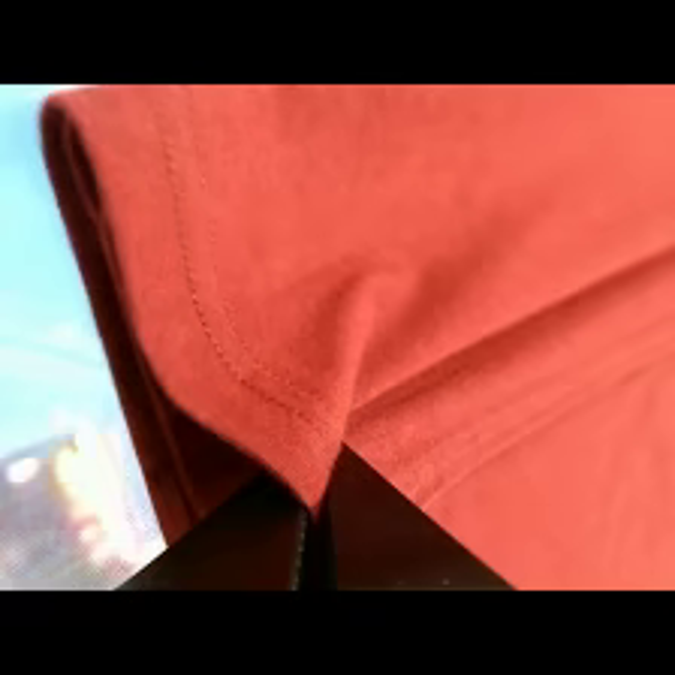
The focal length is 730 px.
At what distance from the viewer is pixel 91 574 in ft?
0.512

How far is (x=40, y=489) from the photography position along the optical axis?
5.72 inches

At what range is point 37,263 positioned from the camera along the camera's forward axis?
0.134 metres

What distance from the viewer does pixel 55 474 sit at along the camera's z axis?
14.6 centimetres

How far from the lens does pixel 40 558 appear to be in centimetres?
14.9

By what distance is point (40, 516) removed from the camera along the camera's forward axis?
0.147m
